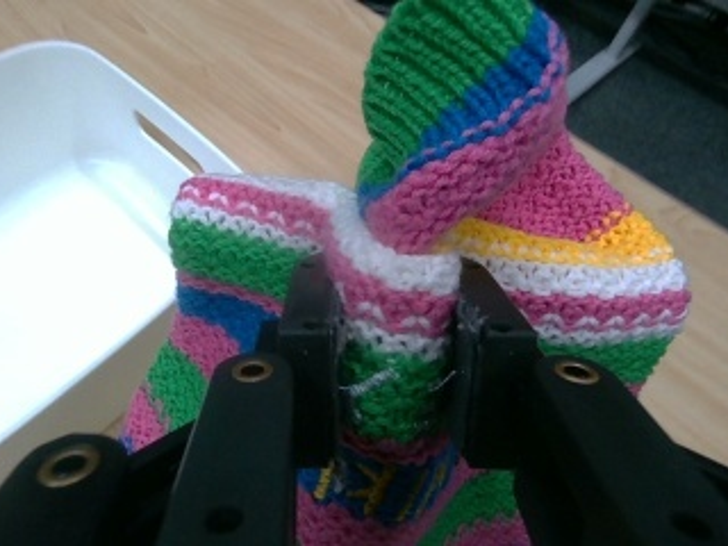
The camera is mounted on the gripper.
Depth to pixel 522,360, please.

0.073m

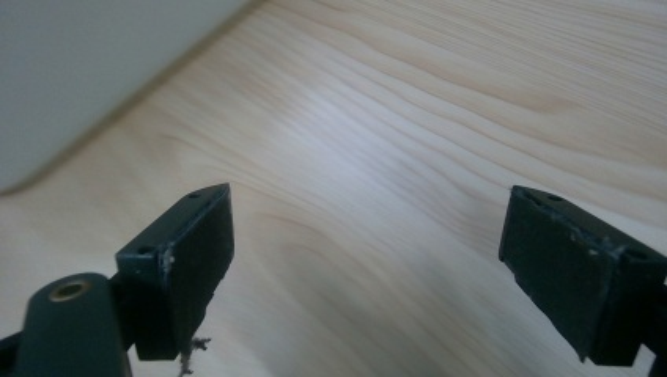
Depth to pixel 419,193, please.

0.153m

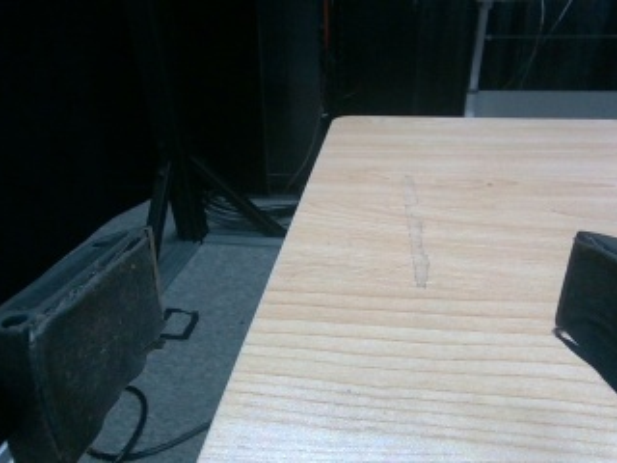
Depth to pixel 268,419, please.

0.158m

